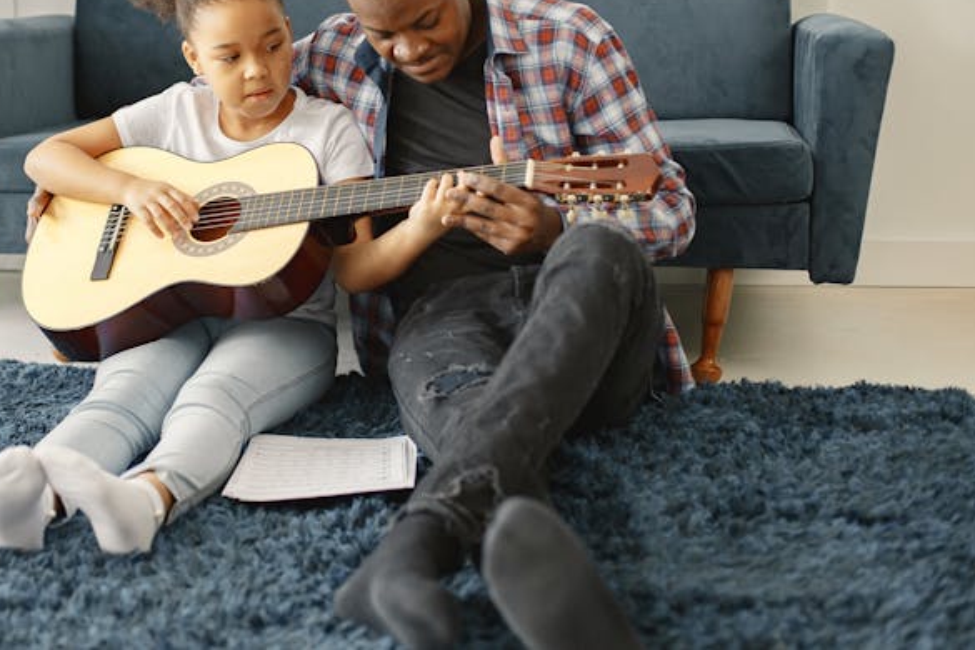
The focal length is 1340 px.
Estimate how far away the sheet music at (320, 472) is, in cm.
166.0
